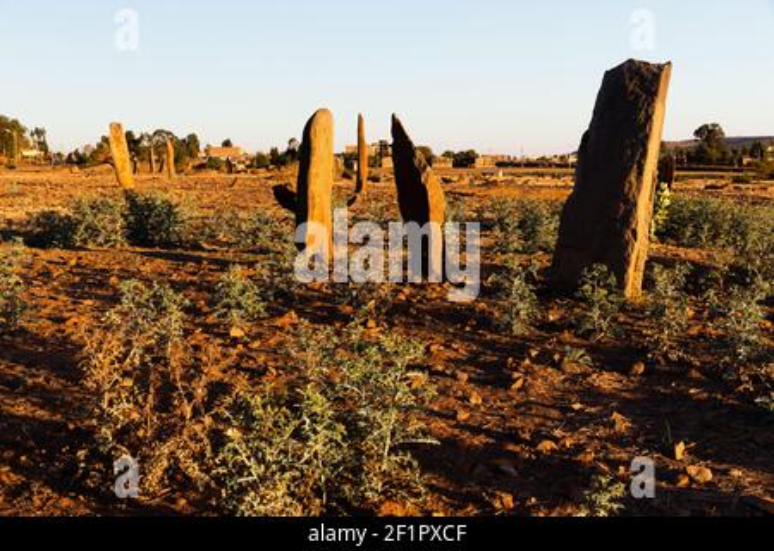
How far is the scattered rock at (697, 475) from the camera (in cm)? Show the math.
Edge pixels: (686, 472), (712, 472)
Actual size ≈ 16.5 cm
Apparent size = 712 - 686 = 26 px
Focal length ≈ 720 px
Depth = focal length * actual size / apparent size = 720 * 16.5 / 26 = 456.9 cm
